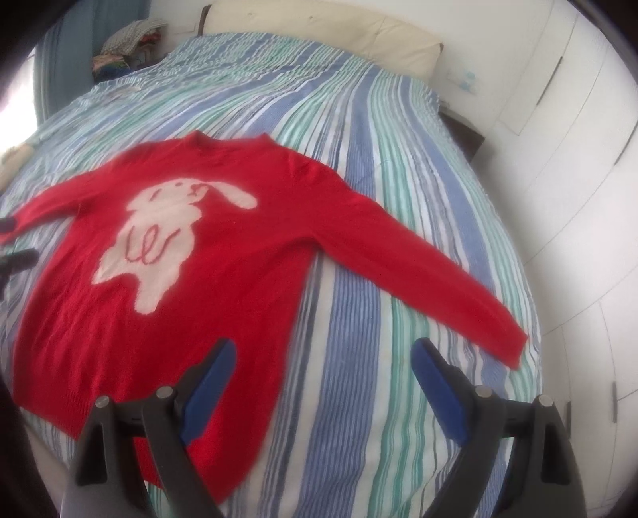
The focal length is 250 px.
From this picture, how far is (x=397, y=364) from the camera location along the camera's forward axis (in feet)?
0.746

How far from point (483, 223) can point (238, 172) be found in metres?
0.435

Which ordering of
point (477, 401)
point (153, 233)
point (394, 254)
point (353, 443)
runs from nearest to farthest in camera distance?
point (477, 401) < point (353, 443) < point (153, 233) < point (394, 254)

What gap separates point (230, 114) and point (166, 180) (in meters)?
0.268

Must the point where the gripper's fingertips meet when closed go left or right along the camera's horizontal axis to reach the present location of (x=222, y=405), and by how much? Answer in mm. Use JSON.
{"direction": "left", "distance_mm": 82}

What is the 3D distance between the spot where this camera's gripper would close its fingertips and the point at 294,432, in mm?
109

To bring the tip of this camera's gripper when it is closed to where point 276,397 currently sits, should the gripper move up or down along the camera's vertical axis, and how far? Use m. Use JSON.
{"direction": "down", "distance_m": 0.067}

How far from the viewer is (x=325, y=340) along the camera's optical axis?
0.227 meters

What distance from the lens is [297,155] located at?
14.20 inches

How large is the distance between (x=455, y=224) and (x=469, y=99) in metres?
1.608

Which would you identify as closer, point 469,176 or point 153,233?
point 153,233

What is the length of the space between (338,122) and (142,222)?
1.547 feet

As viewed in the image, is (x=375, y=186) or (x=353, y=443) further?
(x=375, y=186)

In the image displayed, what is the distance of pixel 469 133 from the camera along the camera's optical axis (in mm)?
1101

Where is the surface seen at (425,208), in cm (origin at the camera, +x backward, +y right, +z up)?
(-37.3, 17.2, 11.1)

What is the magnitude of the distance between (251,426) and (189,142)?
43.6 centimetres

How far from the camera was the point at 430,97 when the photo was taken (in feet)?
3.239

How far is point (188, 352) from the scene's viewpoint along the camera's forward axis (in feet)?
0.603

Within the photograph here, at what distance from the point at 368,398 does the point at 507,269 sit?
1.091 ft

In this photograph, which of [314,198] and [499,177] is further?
[499,177]

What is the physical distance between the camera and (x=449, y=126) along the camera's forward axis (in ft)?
3.628

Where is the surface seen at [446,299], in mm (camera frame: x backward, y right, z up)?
(-282, 157, -32)

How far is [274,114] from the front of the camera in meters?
0.457

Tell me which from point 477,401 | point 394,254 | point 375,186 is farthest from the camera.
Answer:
point 375,186

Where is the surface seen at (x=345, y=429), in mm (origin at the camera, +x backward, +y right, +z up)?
(-186, 21, -137)

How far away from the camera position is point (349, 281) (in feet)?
0.893

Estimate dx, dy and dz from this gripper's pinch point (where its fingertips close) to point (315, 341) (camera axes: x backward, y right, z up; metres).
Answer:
(-0.096, -0.008, -0.026)
